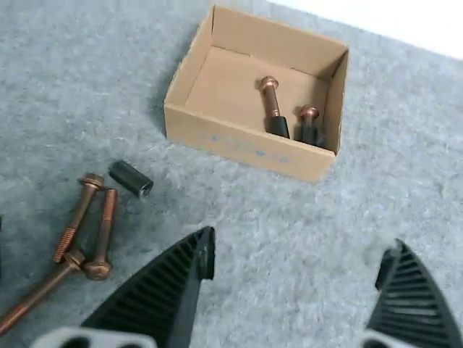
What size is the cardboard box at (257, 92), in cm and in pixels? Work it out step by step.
Real size ≈ 15.8 cm
Edge pixels: (177, 68), (341, 117)
Size in pixels = √((341 − 177)² + (117 − 68)²) = 171 px
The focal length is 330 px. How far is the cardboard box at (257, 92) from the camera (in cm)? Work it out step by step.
Distance from the camera = focal length × real size / size in pixels = 330 × 15.8 / 171 = 30.5 cm
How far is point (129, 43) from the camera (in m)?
0.372
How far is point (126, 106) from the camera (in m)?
0.330
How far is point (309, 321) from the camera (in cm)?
26.0
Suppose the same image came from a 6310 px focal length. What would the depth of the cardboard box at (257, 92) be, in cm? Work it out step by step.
Distance from the camera = focal length × real size / size in pixels = 6310 × 15.8 / 171 = 583.0 cm
